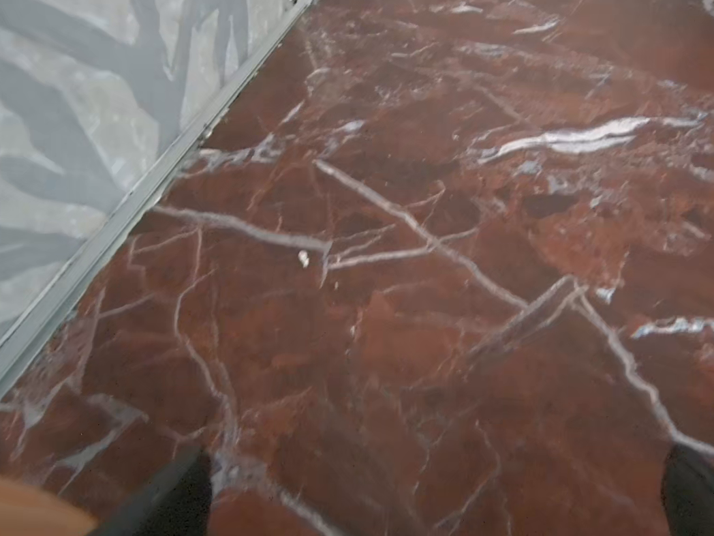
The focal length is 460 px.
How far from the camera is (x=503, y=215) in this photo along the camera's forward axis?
0.22 m

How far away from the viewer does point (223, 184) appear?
0.877 feet

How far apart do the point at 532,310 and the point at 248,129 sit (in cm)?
19.8

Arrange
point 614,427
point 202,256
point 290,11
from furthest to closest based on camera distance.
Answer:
point 290,11, point 202,256, point 614,427

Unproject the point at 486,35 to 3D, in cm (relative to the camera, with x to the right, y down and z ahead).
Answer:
(9.1, -15.3, 29.8)

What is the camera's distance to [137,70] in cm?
33.9

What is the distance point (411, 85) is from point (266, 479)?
21.8cm

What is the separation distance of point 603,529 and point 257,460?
0.394 feet

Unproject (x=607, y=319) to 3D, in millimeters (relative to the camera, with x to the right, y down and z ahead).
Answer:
(103, 20, 177)

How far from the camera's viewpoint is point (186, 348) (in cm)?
21.6

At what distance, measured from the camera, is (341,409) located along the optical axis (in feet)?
0.61

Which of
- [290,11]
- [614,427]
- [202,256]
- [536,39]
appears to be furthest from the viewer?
[290,11]

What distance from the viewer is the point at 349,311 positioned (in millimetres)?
207

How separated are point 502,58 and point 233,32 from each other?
0.25 m

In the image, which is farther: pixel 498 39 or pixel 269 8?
pixel 269 8

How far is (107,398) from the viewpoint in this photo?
21.2cm

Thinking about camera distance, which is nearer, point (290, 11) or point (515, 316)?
point (515, 316)

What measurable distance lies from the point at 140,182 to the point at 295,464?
25.2 cm

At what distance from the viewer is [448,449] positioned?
16.8cm

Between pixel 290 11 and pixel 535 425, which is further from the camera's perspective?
pixel 290 11

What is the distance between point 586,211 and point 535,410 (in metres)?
0.10

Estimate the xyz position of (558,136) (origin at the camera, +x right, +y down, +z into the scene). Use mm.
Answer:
(112, -68, 234)

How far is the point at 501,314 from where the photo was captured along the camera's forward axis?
7.44 inches
